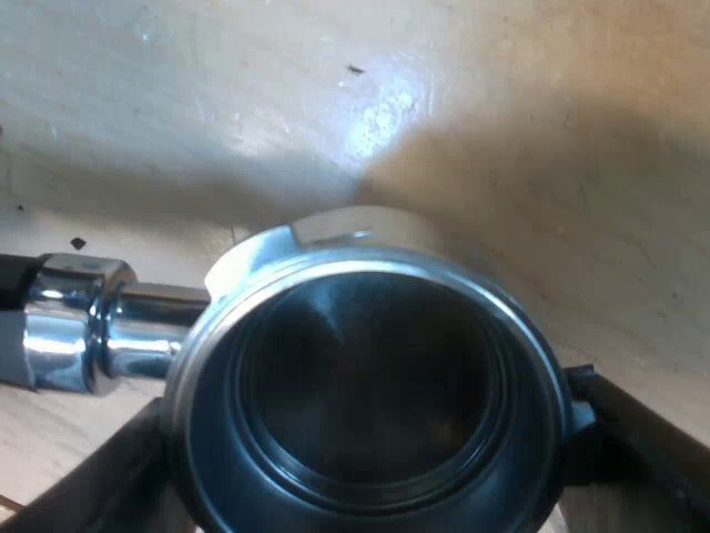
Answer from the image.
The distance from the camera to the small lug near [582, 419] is 0.099 m.
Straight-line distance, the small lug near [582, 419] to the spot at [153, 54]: 0.139 m.
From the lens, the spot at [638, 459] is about 0.084 m away.
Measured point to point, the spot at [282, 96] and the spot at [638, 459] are 0.124 m apart.
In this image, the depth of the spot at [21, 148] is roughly 0.189 m.
